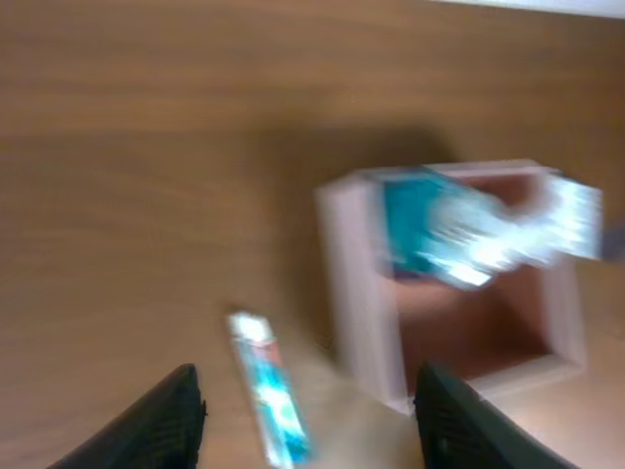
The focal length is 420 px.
[request] Which one is farther, camera-wise: the spot at pixel <599, 193> or the spot at pixel <348, 133>?
[reply] the spot at pixel <599, 193>
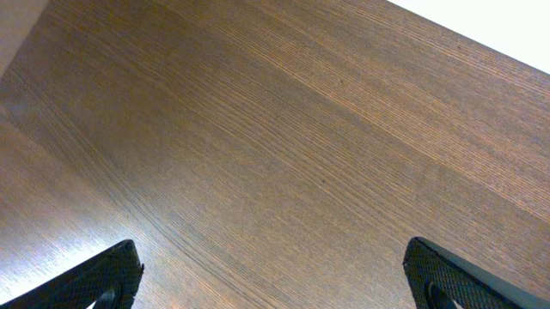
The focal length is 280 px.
[request] Which one is farther, camera-wise: the spot at pixel <510, 267> or the spot at pixel <236, 17>?
[reply] the spot at pixel <236, 17>
